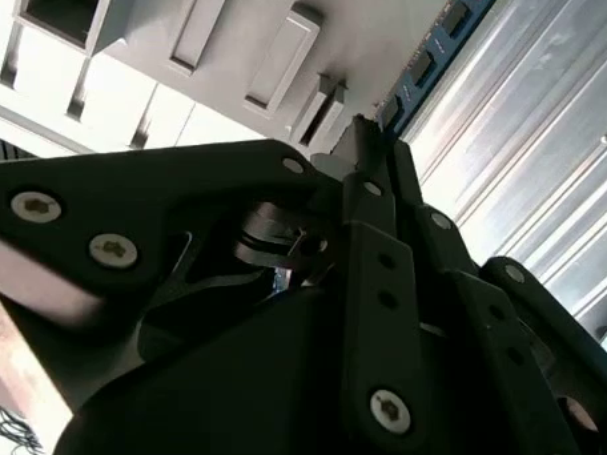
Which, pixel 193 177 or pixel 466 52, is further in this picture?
pixel 466 52

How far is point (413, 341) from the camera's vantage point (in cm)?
8.1

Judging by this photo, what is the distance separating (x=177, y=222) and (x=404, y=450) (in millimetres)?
54

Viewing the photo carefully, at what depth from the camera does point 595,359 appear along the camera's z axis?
102 millimetres

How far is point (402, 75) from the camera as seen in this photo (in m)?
0.163

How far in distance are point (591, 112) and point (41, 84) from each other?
0.314 m

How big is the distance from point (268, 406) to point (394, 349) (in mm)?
21

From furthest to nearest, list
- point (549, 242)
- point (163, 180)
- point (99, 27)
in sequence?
point (549, 242), point (99, 27), point (163, 180)

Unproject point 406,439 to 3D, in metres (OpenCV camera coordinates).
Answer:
(0.013, 0.026, 0.065)

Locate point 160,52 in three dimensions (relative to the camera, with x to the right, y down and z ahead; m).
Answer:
(-0.076, -0.094, 0.281)

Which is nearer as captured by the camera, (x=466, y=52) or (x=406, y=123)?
(x=406, y=123)

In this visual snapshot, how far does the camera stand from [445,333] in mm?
98

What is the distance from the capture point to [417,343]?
8.1 centimetres

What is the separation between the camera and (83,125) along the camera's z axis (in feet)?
1.046

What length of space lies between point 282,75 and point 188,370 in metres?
0.226

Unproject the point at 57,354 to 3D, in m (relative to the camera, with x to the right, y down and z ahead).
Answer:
(-0.033, 0.017, 0.074)

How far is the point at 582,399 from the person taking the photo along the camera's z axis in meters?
0.099

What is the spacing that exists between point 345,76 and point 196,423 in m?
0.243

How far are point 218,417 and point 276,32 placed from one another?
231 mm

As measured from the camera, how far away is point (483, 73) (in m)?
0.278

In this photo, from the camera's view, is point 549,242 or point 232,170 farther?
point 549,242

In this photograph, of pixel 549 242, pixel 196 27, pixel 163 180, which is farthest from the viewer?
pixel 549 242

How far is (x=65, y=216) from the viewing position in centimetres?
7.9
